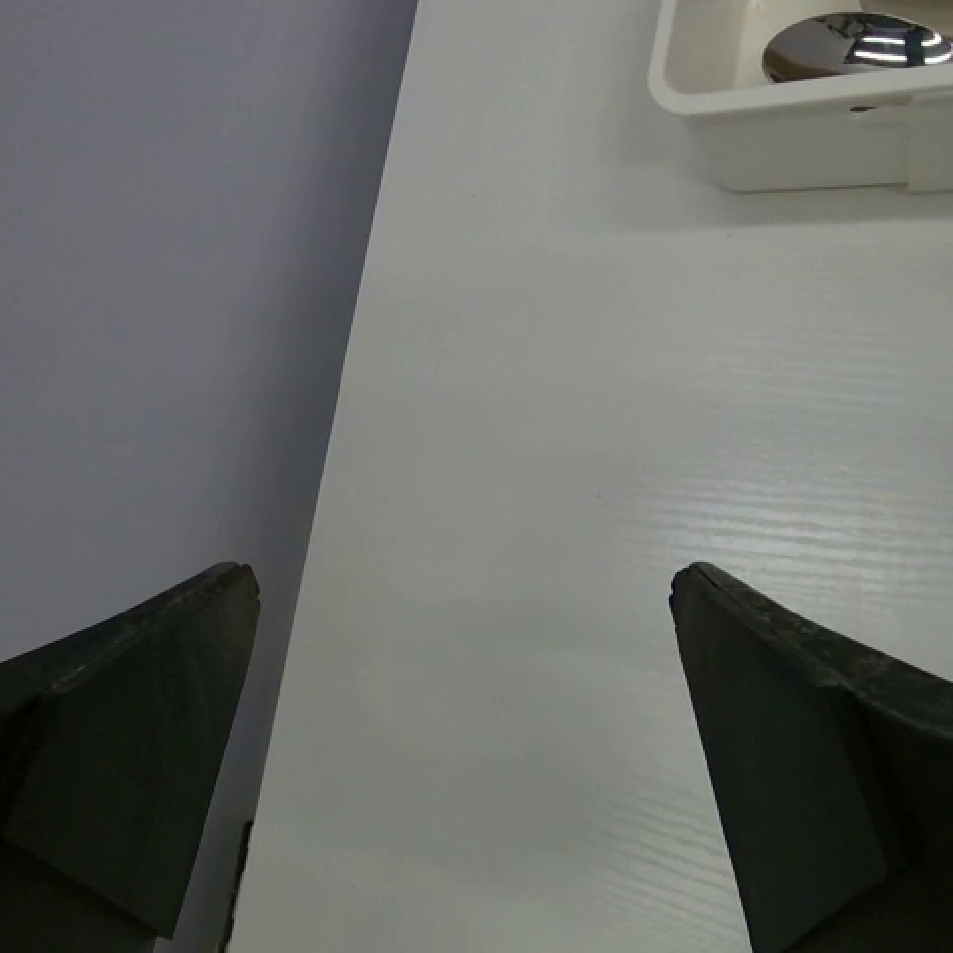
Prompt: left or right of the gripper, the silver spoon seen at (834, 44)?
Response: right

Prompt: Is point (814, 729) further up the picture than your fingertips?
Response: no

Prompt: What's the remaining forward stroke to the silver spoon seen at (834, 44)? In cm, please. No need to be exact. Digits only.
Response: 18

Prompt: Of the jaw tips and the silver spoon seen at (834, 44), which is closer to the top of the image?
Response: the silver spoon seen at (834, 44)

